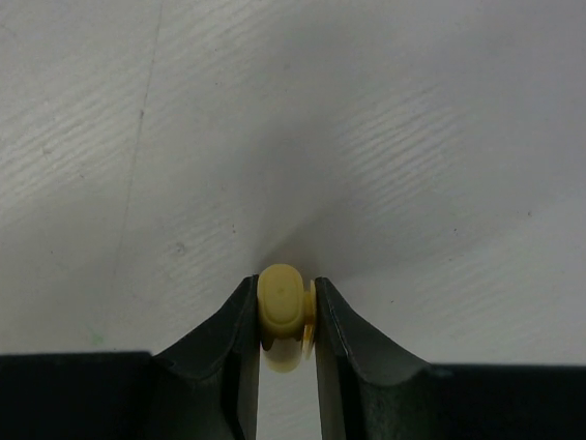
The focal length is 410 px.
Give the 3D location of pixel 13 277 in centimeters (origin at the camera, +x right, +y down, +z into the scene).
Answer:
(-10.8, 2.3, 15.6)

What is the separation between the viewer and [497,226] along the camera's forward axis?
14.5cm

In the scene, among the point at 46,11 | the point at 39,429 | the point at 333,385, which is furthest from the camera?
the point at 46,11

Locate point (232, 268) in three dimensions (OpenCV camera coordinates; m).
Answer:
(-0.023, 0.018, 0.153)

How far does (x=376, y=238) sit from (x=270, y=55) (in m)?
0.072

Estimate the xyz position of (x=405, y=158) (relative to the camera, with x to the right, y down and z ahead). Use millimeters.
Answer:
(37, -20, 136)

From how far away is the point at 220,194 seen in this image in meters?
0.141

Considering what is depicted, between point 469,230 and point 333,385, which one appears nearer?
point 333,385

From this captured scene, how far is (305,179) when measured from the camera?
13.9 cm

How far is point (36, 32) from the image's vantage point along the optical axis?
0.396 ft

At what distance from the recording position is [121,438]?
0.040 metres

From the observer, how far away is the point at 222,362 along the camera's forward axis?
0.076 meters

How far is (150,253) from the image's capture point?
0.151 meters

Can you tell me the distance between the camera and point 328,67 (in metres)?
0.124

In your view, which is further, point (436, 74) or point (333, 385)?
point (436, 74)

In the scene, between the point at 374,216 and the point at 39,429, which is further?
the point at 374,216

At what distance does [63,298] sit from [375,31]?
15.0 centimetres

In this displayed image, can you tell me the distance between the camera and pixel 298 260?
0.152 m

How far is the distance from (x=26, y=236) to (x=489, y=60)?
169 mm

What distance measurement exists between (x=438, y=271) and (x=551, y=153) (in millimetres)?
55

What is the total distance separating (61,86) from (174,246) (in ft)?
0.210

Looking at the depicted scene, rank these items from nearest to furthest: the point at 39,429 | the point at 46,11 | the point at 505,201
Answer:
the point at 39,429 < the point at 46,11 < the point at 505,201

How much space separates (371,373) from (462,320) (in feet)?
0.363
